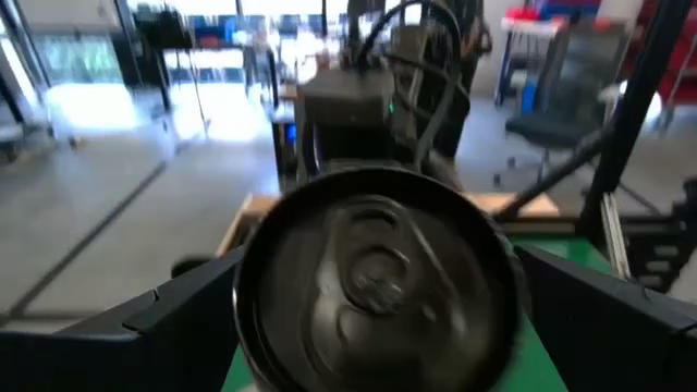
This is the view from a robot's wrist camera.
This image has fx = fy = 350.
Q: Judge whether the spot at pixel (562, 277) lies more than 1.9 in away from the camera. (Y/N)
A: Y
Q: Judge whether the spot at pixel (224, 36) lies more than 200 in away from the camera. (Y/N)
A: N
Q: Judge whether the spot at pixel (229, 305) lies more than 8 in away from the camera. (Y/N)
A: N
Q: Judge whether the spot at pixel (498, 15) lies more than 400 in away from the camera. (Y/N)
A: N
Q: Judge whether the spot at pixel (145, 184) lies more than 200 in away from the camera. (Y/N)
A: N
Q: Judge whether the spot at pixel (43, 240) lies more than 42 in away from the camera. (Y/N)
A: Y
